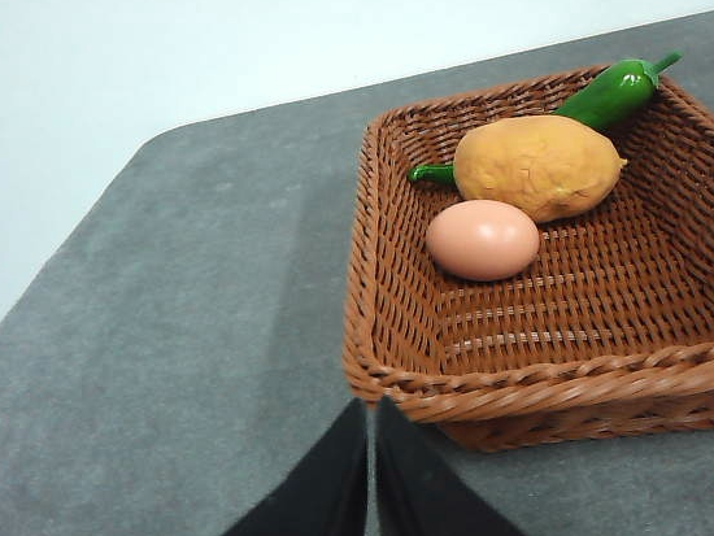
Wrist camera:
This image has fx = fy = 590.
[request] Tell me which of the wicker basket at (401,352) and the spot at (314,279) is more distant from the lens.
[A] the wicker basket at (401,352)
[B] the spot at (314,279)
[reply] [B]
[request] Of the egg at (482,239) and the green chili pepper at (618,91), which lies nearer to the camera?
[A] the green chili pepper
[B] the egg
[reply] [B]
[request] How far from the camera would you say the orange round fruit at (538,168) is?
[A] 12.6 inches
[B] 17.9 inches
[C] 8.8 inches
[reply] [A]
